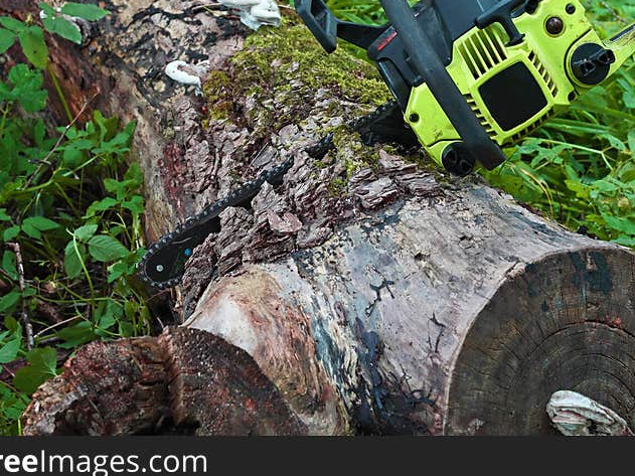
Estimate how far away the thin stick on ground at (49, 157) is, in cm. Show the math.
Edge pixels: (96, 96), (26, 187)
True size ≈ 43.7 cm
Apparent size = √((96 - 26)² + (187 - 96)²) = 115 px
Focal length ≈ 860 px
Distance from the camera = focal length · true size / apparent size = 860 · 43.7 / 115 = 326.8 cm
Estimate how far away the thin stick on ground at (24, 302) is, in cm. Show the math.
Edge pixels: (13, 242), (33, 348)
True size ≈ 36.5 cm
Apparent size = √((33 - 13)² + (348 - 242)²) = 108 px
Distance from the camera = focal length · true size / apparent size = 860 · 36.5 / 108 = 290.6 cm
